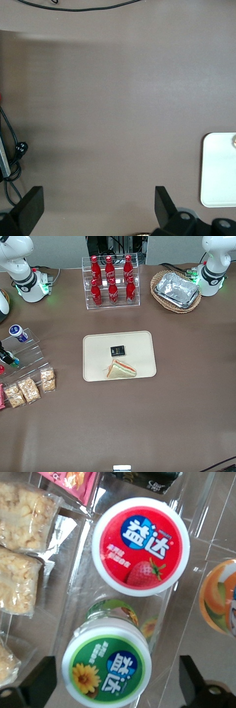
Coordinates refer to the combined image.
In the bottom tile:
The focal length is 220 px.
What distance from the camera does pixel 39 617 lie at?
305 mm

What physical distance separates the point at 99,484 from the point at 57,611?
0.171 m

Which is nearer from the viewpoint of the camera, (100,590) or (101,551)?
(101,551)

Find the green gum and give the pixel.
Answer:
[106, 670]

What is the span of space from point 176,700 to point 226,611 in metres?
0.269

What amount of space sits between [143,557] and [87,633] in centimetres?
5.5

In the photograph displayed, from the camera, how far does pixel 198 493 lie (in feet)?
0.889

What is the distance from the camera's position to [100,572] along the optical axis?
0.410 feet

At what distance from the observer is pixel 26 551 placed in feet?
0.812

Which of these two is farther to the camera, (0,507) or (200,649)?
(200,649)

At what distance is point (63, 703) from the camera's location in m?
0.330

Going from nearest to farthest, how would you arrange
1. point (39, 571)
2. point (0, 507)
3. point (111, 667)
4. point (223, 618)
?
point (223, 618), point (111, 667), point (0, 507), point (39, 571)

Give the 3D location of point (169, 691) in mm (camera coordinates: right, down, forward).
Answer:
(76, 150, 323)

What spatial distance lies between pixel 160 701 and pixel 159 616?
0.133m

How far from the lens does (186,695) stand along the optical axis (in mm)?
120

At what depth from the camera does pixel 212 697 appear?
9.1 centimetres

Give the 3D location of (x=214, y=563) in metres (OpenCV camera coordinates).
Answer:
(0.130, -0.036, 0.287)

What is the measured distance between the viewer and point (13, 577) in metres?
0.249
